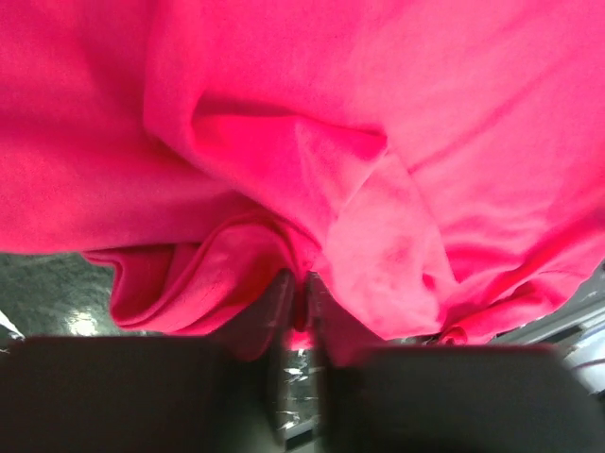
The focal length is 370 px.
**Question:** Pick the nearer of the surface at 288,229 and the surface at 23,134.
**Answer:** The surface at 23,134

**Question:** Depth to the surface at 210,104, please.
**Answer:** 13.8 cm

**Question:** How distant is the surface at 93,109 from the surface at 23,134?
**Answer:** 2.2 cm

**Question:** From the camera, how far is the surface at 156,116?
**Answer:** 12.4 cm

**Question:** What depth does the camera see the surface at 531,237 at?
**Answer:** 30.5 cm

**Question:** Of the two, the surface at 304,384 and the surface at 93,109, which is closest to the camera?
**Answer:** The surface at 93,109

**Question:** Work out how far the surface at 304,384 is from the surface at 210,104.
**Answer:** 22.1 cm

